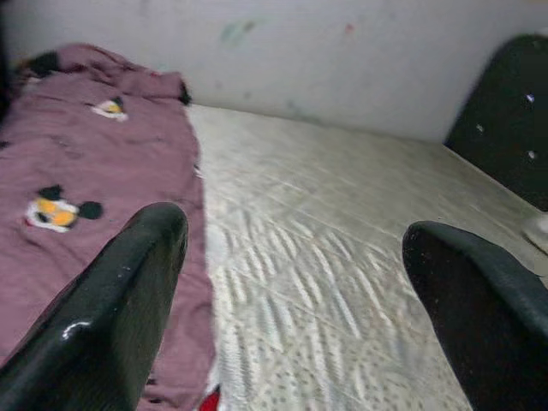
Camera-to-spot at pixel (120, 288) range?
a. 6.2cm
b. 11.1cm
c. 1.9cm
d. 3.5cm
a.
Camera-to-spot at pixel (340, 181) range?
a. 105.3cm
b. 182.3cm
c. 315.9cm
a.
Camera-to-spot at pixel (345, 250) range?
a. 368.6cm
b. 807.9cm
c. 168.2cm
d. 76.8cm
d.
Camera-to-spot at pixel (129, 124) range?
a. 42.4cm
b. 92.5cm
b.
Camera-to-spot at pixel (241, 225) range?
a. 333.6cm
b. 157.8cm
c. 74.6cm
c.
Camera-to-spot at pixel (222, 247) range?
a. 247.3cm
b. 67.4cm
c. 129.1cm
b.
